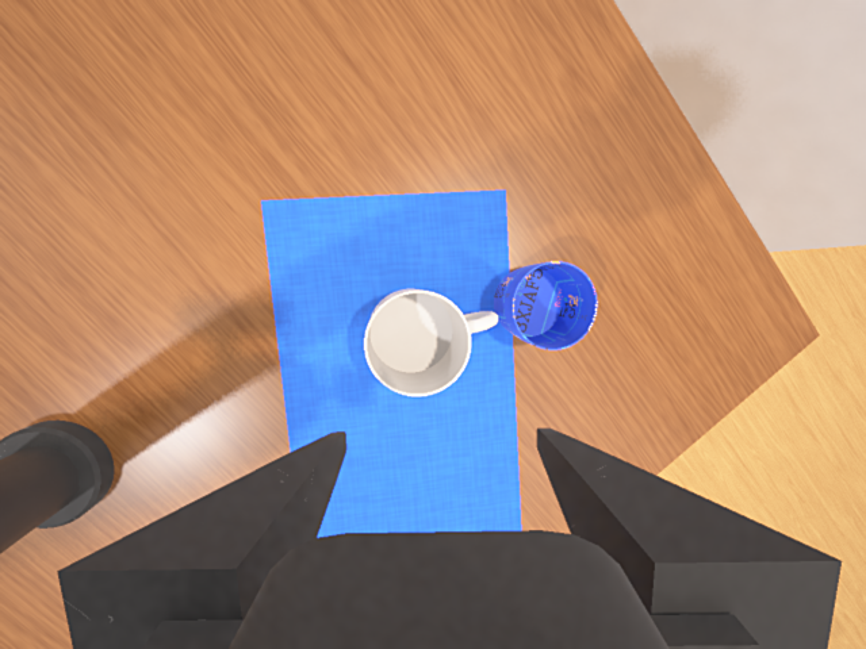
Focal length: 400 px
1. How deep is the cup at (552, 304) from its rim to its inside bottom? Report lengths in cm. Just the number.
5.8
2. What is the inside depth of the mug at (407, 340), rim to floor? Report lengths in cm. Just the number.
7.4
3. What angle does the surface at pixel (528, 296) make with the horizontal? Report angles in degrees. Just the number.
0
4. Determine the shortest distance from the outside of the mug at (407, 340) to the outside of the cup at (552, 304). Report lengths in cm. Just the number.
0.8
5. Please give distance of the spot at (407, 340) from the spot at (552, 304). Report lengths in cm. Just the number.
14.4
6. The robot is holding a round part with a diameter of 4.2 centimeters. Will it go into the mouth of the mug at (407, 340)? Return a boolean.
True
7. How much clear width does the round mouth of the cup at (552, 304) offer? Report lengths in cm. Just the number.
7.0
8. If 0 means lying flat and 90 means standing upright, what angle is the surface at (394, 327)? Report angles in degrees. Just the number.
0
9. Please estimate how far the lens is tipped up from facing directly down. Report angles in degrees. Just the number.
10
